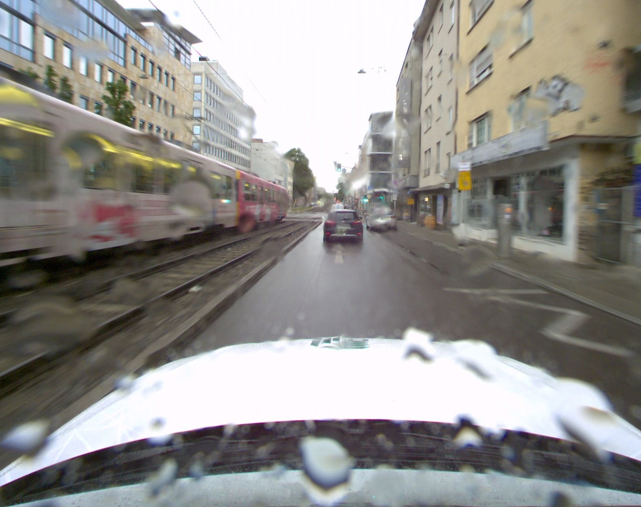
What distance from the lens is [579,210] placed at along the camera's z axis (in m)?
8.85

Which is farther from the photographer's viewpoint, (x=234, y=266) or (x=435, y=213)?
(x=435, y=213)

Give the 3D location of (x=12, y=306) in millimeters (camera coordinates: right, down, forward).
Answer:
(-4634, 743, 5693)

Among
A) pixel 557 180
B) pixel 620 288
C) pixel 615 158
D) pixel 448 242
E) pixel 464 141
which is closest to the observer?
pixel 620 288

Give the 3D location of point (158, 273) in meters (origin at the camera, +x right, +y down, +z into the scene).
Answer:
(-3.75, 0.41, 8.53)

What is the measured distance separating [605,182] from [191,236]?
14.3m

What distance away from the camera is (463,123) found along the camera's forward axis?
667 inches

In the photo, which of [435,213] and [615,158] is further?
[435,213]

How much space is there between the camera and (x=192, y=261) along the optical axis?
10256mm

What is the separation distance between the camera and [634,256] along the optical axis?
23.2 feet

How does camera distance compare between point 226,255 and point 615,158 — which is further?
point 226,255

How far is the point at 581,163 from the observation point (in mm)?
8663

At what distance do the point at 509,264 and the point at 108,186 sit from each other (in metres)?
9.70

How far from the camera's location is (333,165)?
1670 inches

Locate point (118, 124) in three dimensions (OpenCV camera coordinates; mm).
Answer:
(-4867, -3106, 8417)

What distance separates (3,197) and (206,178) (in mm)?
8870

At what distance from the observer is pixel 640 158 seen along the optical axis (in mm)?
6739

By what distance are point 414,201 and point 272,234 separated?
1581 cm

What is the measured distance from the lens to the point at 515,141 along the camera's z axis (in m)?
10.5

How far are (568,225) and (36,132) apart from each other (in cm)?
1202

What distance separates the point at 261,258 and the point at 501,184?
1415 cm

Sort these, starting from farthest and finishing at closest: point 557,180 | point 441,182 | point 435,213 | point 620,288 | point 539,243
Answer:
point 435,213, point 441,182, point 557,180, point 539,243, point 620,288

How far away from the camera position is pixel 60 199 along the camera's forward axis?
6.83 metres
